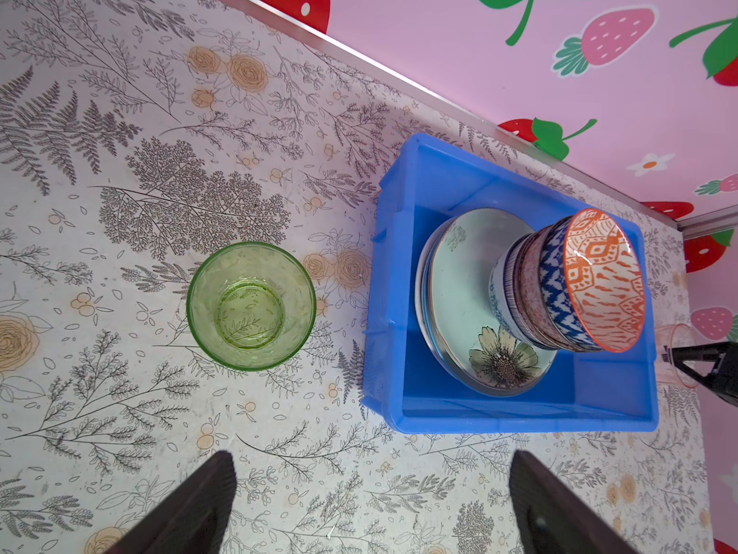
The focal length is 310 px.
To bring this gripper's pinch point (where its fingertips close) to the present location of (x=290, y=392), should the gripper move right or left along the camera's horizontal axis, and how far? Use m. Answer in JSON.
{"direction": "left", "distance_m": 0.078}

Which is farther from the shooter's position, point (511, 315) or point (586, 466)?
point (586, 466)

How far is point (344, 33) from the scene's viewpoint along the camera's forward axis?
1.322ft

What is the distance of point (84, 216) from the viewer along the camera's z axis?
0.26 meters

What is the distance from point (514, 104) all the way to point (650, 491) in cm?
61.5

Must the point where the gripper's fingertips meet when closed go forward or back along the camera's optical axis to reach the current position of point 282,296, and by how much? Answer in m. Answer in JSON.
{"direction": "forward", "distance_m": 0.210}

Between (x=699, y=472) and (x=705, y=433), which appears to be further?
(x=705, y=433)

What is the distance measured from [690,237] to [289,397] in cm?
92.1

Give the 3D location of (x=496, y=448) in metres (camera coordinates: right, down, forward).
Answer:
(0.160, 0.203, 0.379)

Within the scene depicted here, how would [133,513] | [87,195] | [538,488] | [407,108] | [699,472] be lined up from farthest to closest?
[699,472] → [407,108] → [87,195] → [133,513] → [538,488]

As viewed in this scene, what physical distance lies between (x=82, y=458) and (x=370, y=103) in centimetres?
42.8

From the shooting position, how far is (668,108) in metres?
0.44

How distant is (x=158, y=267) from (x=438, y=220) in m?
0.30

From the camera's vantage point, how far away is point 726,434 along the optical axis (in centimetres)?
58.0

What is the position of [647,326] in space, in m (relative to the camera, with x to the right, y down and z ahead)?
(0.353, 0.059, 0.384)

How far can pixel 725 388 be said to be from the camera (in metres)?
0.37

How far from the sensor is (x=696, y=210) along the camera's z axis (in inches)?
25.84

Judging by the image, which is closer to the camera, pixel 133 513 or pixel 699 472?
pixel 133 513

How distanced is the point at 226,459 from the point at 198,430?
214 mm

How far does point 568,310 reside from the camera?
239mm

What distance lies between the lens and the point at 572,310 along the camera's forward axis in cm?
23.6

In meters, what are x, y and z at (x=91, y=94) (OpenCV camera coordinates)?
(-0.241, -0.148, 0.281)

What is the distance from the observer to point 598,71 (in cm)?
40.8

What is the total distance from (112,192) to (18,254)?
77mm

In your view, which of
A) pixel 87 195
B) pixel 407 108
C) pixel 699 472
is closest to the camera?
pixel 87 195

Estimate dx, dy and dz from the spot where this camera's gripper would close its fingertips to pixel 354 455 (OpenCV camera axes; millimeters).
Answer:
(-15, 117, 220)

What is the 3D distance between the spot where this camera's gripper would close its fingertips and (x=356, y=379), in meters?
0.24
